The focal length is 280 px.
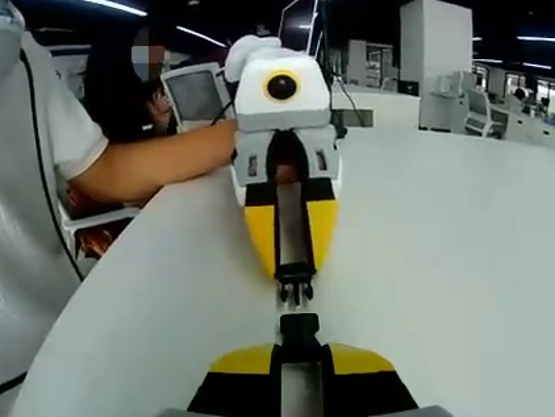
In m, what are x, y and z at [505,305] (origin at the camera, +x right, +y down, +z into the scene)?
(0.151, 0.063, 0.131)

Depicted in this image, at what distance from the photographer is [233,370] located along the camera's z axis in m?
0.08

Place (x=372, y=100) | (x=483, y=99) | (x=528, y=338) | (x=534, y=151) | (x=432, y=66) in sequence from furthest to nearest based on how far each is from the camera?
(x=432, y=66) → (x=483, y=99) → (x=372, y=100) → (x=534, y=151) → (x=528, y=338)

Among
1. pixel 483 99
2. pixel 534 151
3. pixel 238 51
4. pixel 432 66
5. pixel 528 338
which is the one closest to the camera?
pixel 528 338

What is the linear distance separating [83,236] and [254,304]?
87.0cm

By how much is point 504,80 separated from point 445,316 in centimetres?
566.5

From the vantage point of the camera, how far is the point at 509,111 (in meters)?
2.04

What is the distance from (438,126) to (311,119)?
4.22 m

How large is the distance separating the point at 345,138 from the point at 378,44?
533.4 cm

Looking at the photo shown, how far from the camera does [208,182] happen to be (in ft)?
1.16

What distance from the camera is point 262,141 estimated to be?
232 mm

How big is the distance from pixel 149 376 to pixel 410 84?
4944 mm

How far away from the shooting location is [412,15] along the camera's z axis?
11.477 feet

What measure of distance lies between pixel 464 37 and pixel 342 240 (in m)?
5.01

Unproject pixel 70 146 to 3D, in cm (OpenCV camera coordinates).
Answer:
(-27.4, -8.5, 28.5)

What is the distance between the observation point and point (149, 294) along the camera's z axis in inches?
6.82

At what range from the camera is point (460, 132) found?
2901 millimetres

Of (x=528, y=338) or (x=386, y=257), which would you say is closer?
(x=528, y=338)

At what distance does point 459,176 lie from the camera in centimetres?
33.6

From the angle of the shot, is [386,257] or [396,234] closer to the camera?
[386,257]

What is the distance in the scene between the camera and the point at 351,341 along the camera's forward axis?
0.432ft

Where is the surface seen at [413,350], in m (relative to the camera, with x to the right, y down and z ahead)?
(0.071, 0.075, 0.120)

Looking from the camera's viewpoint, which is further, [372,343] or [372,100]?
[372,100]
